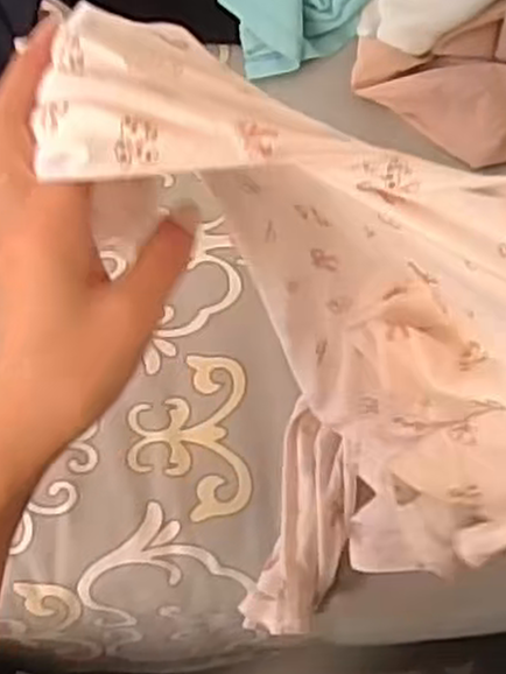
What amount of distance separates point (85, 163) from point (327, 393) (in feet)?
0.750

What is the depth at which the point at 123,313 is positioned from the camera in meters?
0.324

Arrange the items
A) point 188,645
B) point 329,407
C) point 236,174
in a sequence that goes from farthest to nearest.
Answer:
point 188,645 > point 329,407 > point 236,174

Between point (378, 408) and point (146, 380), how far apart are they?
175mm

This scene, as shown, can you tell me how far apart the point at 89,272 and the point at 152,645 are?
363 millimetres

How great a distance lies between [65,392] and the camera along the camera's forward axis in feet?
1.050

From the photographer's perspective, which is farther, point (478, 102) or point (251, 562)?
point (478, 102)

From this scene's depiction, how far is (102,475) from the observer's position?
0.574 meters

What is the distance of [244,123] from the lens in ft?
1.042

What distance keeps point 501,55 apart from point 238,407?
1.034 feet

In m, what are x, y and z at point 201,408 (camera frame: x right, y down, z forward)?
(-0.033, 0.046, 0.588)

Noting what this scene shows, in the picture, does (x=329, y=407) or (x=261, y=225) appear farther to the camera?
(x=329, y=407)

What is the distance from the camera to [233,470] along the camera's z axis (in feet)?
1.859

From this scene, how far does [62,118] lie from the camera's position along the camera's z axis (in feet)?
1.071

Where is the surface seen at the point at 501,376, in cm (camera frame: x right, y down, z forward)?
(10.3, 1.6, 37.5)

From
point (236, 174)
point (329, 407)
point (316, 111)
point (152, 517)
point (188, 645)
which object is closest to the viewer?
point (236, 174)

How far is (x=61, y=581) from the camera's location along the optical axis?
56.1 cm

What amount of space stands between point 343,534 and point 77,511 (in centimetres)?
16.3

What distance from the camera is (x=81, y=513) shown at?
0.566 m

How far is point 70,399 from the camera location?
32.2cm

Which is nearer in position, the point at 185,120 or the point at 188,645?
the point at 185,120

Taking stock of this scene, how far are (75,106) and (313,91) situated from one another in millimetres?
400

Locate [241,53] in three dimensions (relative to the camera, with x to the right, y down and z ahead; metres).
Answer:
(-0.009, -0.222, 0.694)
